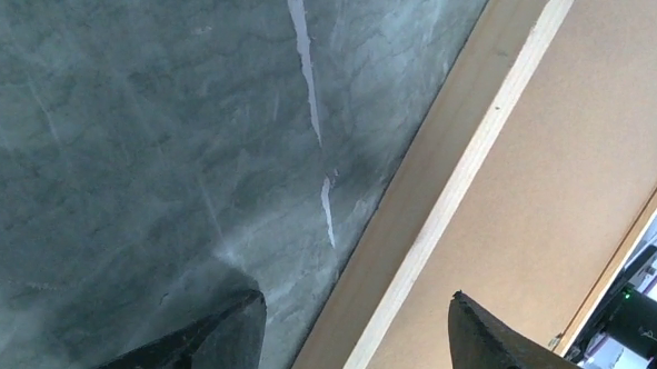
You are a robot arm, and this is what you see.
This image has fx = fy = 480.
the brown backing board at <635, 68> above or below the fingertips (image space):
above
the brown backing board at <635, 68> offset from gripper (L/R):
15.4 centimeters right
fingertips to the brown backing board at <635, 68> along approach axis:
17.0 centimeters
